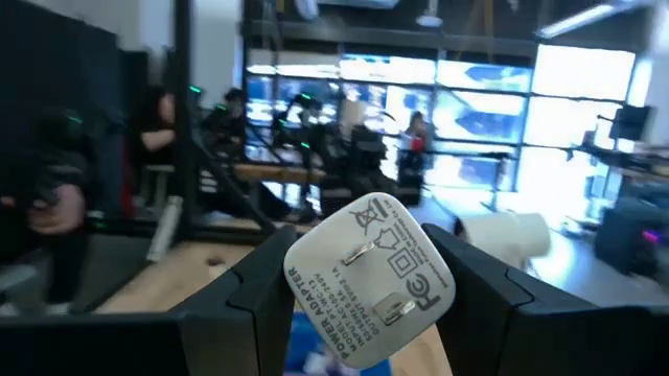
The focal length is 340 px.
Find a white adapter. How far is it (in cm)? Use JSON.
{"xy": [370, 277], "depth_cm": 7.8}
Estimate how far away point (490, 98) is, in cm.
405.7
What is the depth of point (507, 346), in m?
0.060
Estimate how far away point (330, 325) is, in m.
0.078
